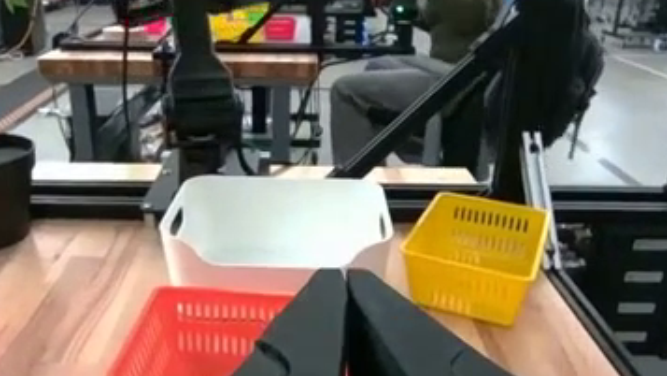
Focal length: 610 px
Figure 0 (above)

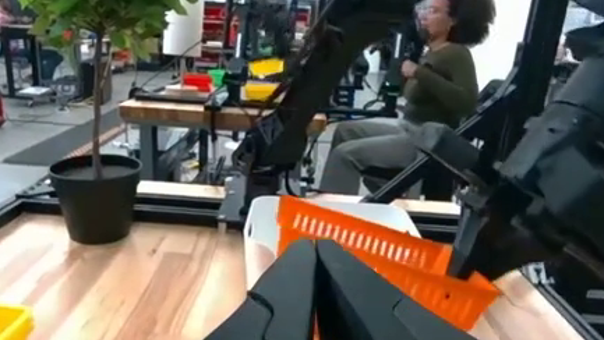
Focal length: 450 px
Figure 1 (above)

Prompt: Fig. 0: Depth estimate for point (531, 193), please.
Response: Approximately 26.3 inches.

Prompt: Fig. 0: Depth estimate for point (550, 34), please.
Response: Maybe 25.4 inches.

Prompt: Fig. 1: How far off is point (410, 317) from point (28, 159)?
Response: My estimate is 154.0 inches.

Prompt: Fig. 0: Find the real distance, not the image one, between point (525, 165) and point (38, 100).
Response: It's about 150.1 inches.

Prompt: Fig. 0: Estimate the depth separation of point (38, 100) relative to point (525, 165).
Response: It's 122.9 inches deeper.

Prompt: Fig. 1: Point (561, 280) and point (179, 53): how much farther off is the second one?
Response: It's 47.6 inches deeper.

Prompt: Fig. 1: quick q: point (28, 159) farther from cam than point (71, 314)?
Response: yes

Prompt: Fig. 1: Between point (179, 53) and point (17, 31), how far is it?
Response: That's roughly 159.1 inches.

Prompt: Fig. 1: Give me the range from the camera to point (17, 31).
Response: Close to 189.7 inches.

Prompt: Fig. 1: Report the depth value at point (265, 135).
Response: It's about 25.6 inches away.

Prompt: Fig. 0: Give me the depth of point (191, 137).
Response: It's 26.5 inches away.

